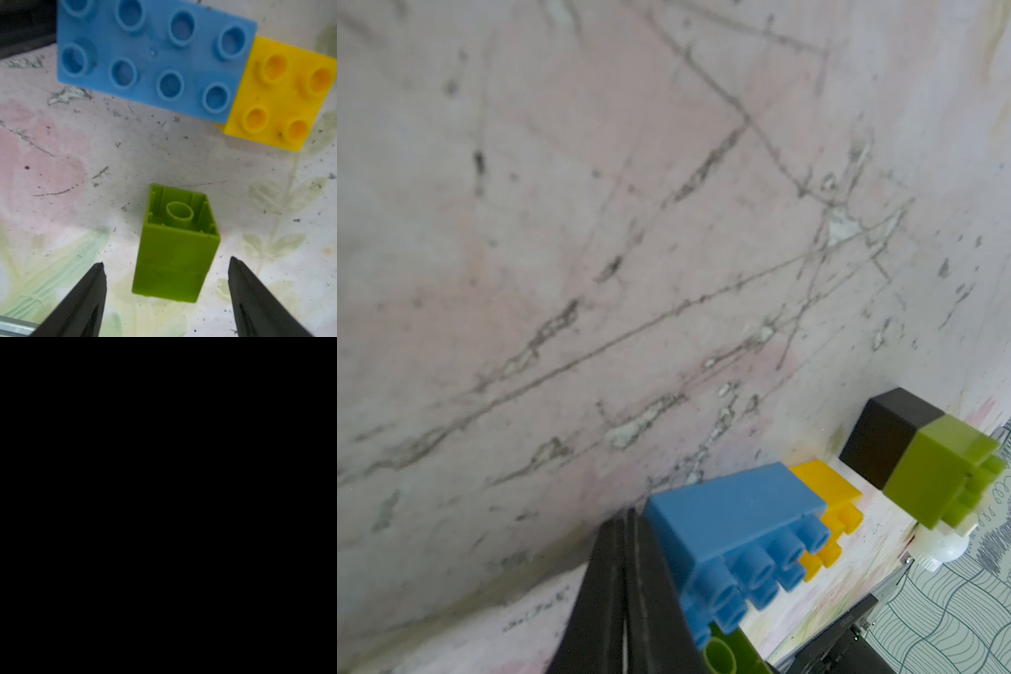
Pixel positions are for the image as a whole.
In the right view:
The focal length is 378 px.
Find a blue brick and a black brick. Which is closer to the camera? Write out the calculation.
Blue brick: pixel (737, 524), depth ≈ 9.7 cm
Black brick: pixel (887, 438), depth ≈ 15.4 cm
Depths: 9.7 < 15.4
Answer: blue brick
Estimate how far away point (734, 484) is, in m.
0.113
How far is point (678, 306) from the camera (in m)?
0.074
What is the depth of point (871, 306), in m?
0.122
